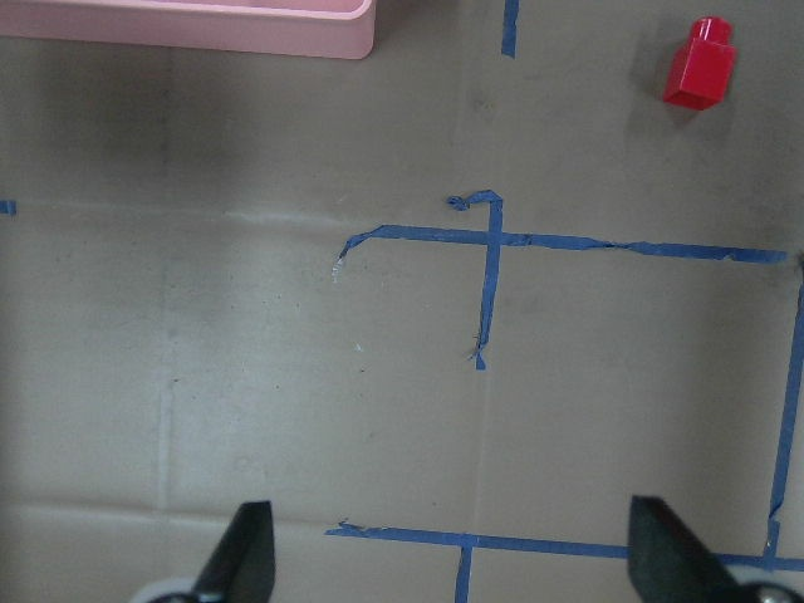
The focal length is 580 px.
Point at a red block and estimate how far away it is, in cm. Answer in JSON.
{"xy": [701, 68], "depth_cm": 39.6}
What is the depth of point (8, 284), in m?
0.45
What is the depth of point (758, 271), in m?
0.44
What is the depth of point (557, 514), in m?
0.46
